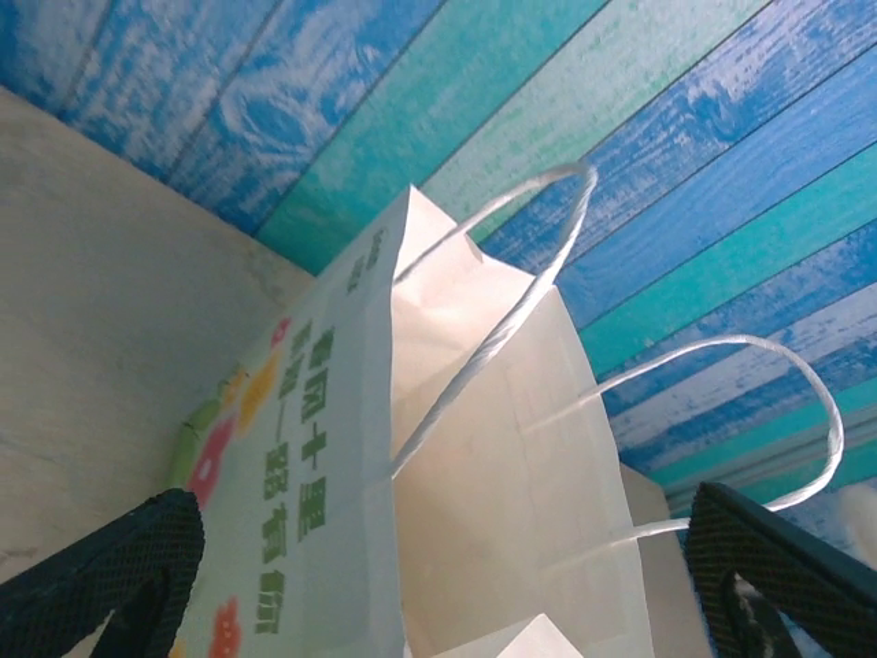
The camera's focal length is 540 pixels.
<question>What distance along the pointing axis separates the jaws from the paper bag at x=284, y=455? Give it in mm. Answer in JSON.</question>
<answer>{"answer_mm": 102}</answer>
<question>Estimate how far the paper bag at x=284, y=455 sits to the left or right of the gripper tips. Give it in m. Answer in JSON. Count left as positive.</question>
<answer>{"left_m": 0.066}</answer>
